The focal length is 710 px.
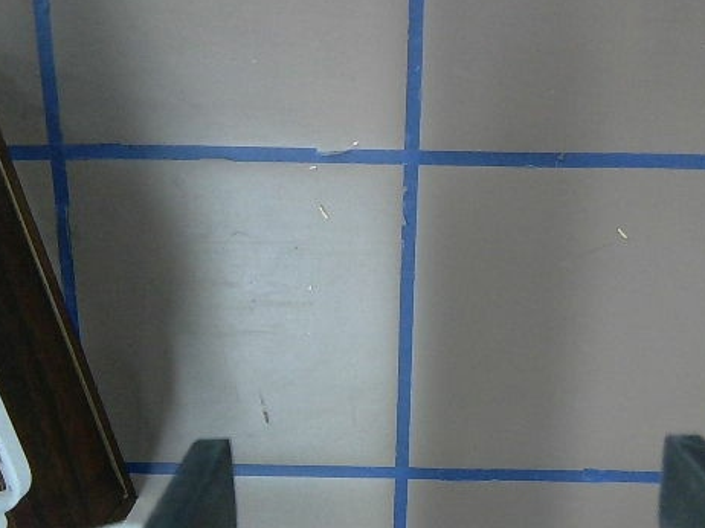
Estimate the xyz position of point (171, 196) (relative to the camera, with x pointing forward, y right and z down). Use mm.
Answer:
(493, -122, -46)

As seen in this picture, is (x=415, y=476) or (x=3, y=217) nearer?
(x=3, y=217)

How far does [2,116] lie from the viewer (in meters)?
0.488

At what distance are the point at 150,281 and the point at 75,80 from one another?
0.462 ft

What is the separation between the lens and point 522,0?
0.446 m

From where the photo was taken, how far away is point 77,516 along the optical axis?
1.531 feet

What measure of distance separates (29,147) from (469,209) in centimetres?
29.7

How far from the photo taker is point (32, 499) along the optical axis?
0.428 m

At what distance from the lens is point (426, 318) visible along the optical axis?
1.646ft

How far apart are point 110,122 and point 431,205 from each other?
0.718 ft

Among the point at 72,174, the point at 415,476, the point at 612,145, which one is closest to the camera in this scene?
the point at 612,145

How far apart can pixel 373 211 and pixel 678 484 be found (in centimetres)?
36.9

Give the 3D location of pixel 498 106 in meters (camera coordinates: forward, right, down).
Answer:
(0.463, 0.095, -0.103)

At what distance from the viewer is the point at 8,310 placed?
452 millimetres

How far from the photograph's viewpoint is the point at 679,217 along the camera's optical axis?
0.472 metres

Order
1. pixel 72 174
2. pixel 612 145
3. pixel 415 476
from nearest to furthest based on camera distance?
1. pixel 612 145
2. pixel 72 174
3. pixel 415 476

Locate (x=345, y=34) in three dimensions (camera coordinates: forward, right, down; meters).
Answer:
(0.459, -0.004, -0.146)

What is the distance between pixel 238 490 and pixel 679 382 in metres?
0.336

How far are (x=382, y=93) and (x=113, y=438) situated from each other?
1.038 ft

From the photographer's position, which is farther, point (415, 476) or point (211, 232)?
point (415, 476)

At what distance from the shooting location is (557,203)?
18.71 inches

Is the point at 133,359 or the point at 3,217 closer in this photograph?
the point at 3,217

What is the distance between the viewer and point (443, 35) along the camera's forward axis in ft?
1.492
